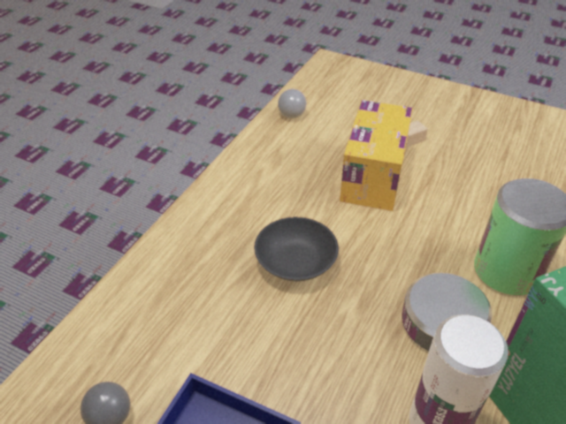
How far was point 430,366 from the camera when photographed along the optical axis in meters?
0.447

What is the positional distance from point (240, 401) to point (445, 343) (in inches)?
7.54

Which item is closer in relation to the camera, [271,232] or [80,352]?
[80,352]

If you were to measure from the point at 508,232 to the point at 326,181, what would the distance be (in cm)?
25.7

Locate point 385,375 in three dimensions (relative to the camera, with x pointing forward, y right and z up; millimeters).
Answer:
(557, 98, -158)

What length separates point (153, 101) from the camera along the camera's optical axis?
197.6cm

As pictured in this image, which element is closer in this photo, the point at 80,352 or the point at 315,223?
the point at 80,352

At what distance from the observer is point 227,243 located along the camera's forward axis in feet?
2.234

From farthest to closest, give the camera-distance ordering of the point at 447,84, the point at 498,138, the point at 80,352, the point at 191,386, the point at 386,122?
the point at 447,84
the point at 498,138
the point at 386,122
the point at 80,352
the point at 191,386

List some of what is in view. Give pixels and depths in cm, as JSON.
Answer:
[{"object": "can", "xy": [521, 235], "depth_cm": 56.3}, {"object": "ball", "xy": [292, 103], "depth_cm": 83.1}]

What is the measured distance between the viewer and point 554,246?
0.573 m

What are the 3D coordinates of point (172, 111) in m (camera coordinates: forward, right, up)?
(1.931, -0.367, 0.334)

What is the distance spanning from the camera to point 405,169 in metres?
0.779

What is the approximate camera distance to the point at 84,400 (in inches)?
19.61

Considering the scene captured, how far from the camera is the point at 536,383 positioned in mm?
469

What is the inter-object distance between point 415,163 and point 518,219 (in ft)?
0.804

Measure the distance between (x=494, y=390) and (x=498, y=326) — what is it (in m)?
0.088

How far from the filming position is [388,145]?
2.265 feet
